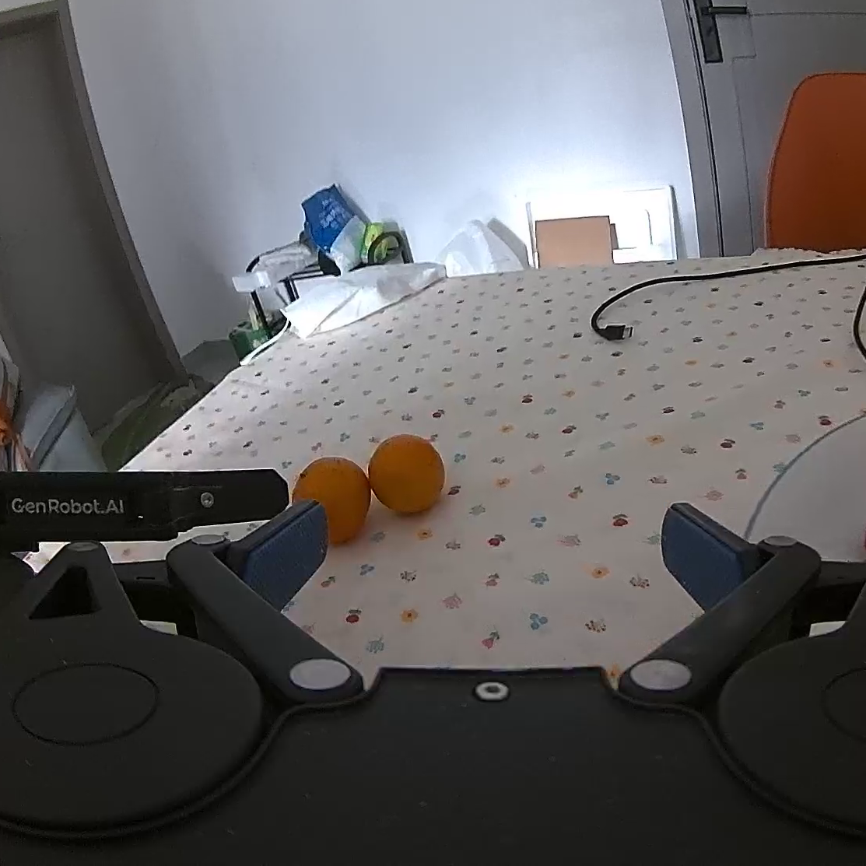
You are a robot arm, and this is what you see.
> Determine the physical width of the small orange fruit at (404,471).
I'd put it at 3.7 cm.
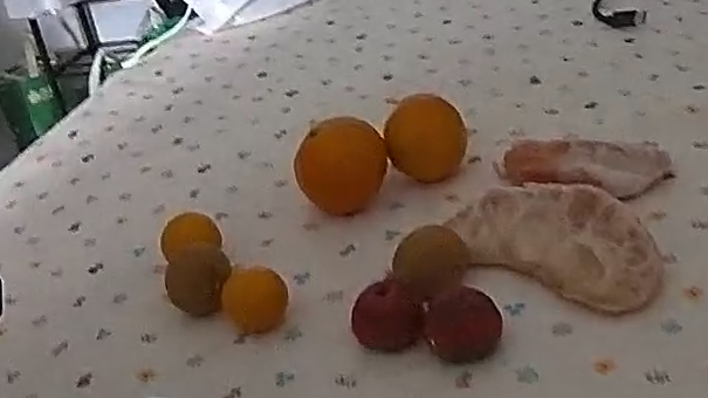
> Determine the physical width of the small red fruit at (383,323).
I'd put it at 2.4 cm.
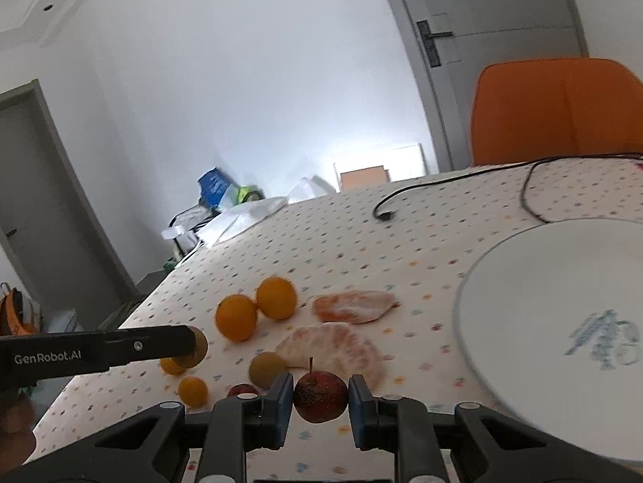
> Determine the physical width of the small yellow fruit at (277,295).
I'd put it at 3.6 cm.
